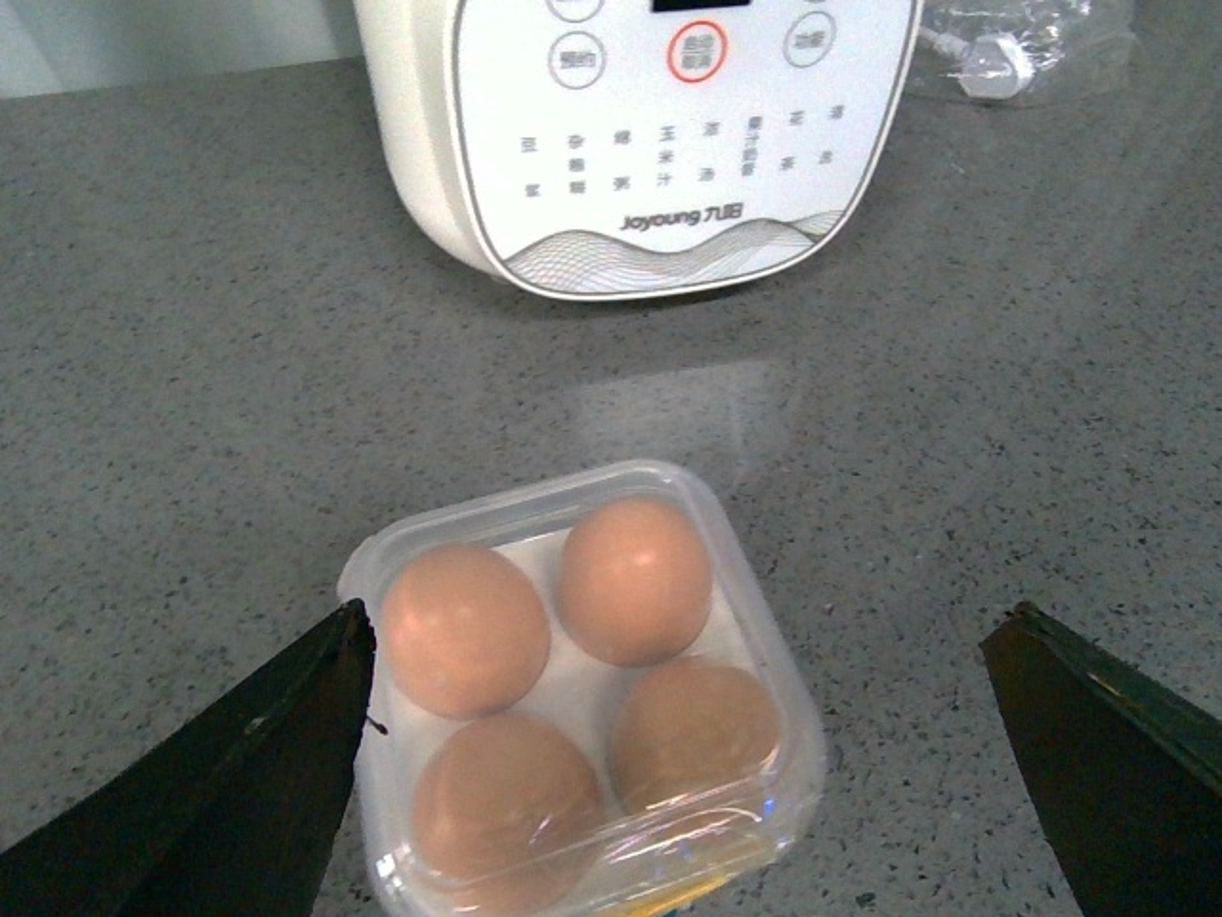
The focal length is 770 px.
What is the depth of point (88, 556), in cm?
25.3
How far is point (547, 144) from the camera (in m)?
0.24
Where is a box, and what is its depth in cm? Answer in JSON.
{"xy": [652, 860], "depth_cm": 16.3}
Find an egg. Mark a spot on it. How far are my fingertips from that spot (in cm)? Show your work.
Where the fingertips would meet: at (677, 630), depth ≈ 10.2 cm
Egg: at (464, 619), depth ≈ 17.3 cm
Forward = object depth - fingertip depth = 17.3 - 10.2 = 7.1 cm
Right of the fingertips ≈ -4.2 cm
Down from the fingertips ≈ 1.3 cm
Distance = sqrt(forward^2 + right^2 + down^2) = sqrt(7.1^2 + (-4.2)^2 + 1.3^2) = 8.4 cm
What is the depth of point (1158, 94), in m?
0.45
